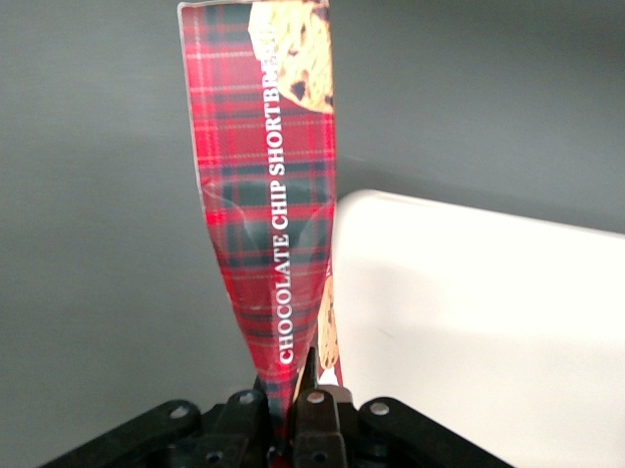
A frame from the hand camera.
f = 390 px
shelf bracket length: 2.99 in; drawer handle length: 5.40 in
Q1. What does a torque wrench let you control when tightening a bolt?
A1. It lets you control how much twisting force is applied to the bolt.

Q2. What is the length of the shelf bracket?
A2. 2.99 in

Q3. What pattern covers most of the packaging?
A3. It has a tartan plaid pattern in red and dark tones with thin pale lines.

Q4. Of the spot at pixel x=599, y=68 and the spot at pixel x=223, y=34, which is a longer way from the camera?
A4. spot at pixel x=599, y=68

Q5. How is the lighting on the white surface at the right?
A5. It is brightly lit and looks washed out towards the right side.

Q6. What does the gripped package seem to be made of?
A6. It seems to be made of a thin, shiny plastic film.

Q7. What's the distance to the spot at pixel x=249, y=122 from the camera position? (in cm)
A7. 11.3

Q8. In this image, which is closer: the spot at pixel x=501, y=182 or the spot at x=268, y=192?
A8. spot at x=268, y=192

